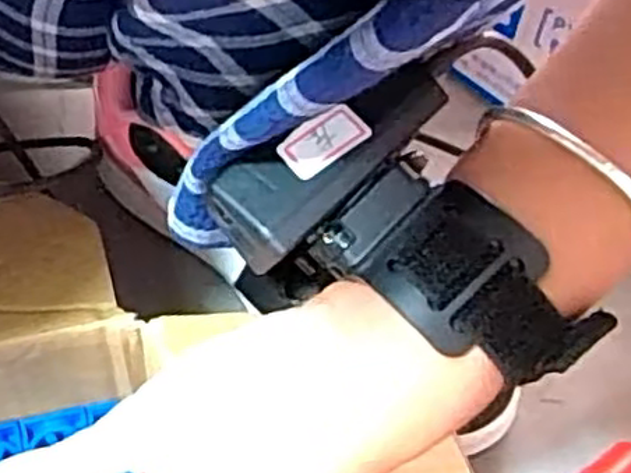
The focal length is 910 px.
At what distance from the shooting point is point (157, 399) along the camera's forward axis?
0.26 m

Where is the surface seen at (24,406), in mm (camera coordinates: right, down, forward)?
(-109, 64, 329)

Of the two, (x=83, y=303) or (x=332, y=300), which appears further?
(x=83, y=303)

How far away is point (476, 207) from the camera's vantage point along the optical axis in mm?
229

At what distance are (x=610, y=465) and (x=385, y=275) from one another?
20.0 cm

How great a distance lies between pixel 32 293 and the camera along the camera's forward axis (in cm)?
31.8

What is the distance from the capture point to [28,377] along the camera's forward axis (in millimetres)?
315

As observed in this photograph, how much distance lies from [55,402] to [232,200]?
133 millimetres

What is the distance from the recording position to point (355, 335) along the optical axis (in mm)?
233

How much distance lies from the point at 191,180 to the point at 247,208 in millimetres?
24

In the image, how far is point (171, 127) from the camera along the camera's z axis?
1.178 feet

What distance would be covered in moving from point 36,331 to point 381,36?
180 millimetres

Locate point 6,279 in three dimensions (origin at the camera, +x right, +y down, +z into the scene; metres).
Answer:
(-0.113, 0.016, 0.324)

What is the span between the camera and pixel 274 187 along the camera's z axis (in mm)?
249

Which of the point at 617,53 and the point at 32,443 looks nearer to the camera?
the point at 617,53

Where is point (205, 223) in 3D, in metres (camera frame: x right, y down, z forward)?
(-0.034, -0.004, 0.279)

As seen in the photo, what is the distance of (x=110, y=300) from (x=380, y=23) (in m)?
0.17

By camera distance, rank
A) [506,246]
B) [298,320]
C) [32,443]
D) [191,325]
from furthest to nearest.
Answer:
[32,443], [191,325], [298,320], [506,246]

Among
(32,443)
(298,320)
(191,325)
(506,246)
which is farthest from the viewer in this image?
(32,443)

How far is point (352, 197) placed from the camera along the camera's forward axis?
0.25 m

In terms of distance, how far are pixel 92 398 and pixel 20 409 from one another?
2.7cm

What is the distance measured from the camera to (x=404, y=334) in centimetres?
22.7
